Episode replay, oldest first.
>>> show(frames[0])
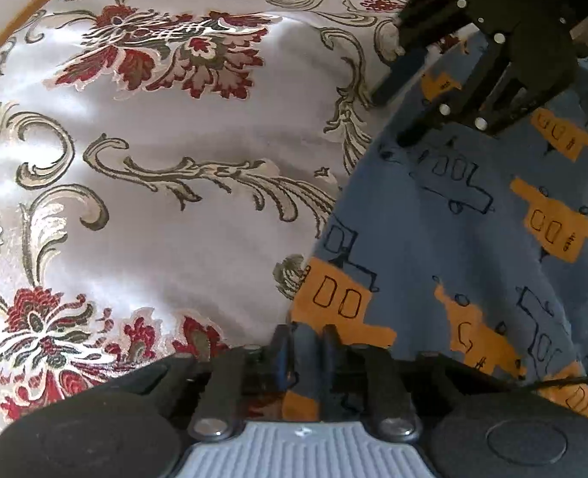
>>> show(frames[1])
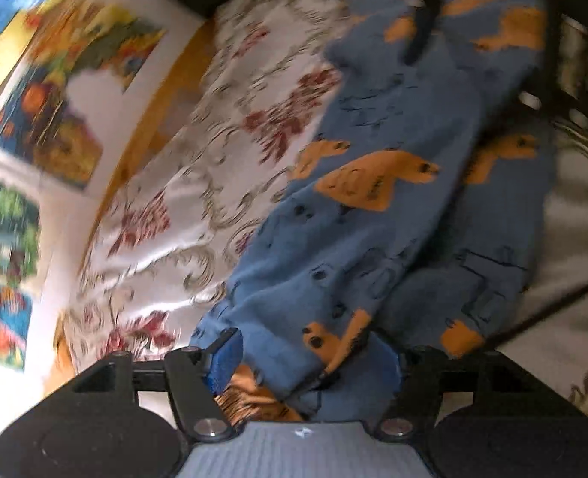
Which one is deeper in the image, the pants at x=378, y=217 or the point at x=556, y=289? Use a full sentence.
Checking the point at x=556, y=289 against the pants at x=378, y=217, the farther from the camera turns out to be the pants at x=378, y=217.
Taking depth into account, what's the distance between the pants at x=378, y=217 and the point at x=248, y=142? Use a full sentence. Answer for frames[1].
Measured point to point, the pants at x=378, y=217 and the point at x=248, y=142 are 33 cm apart.
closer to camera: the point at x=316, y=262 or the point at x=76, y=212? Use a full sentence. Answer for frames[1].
Out of the point at x=316, y=262 and the point at x=76, y=212, closest to the camera is the point at x=316, y=262.
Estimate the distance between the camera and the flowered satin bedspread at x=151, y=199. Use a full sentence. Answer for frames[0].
The camera's distance to the flowered satin bedspread at x=151, y=199 comes out to 16 cm.
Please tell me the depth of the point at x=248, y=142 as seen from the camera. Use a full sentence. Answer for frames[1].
The distance from the camera to the point at x=248, y=142 is 46 cm.
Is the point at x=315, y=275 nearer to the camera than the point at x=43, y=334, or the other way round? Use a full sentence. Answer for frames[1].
Of the point at x=43, y=334 and the point at x=315, y=275, the lower depth value goes to the point at x=315, y=275.
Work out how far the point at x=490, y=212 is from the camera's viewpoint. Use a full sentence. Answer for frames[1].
The distance between the lens and the point at x=490, y=212 is 14 cm.
